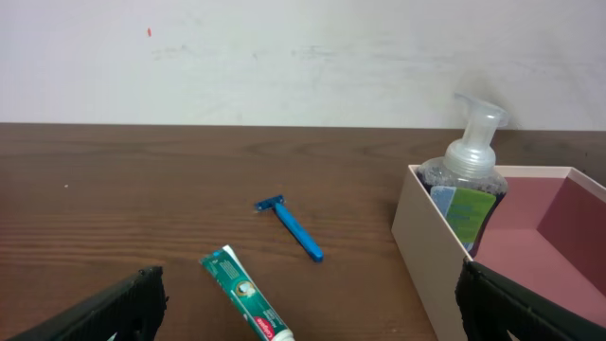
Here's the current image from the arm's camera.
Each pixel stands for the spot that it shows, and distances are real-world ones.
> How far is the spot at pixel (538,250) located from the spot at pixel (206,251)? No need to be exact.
0.37 m
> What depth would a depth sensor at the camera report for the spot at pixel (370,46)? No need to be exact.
0.55 m
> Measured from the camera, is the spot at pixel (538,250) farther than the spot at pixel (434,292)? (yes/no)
yes
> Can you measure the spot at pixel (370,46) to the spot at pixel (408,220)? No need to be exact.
0.36 m
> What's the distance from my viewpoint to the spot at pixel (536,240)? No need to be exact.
0.37 m
